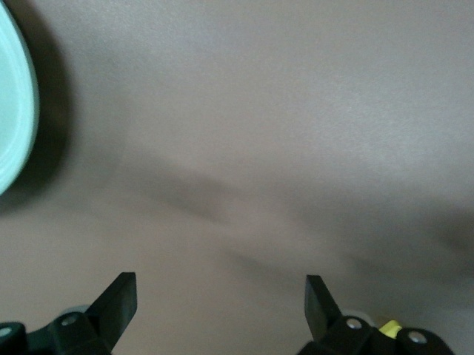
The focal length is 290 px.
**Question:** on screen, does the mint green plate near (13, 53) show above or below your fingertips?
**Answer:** above

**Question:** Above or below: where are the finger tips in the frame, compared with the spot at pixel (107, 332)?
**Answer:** above

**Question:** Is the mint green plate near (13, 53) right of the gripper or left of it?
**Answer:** left

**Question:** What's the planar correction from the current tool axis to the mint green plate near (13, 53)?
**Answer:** left 128 mm; up 139 mm

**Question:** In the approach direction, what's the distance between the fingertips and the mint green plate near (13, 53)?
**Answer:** 23 mm

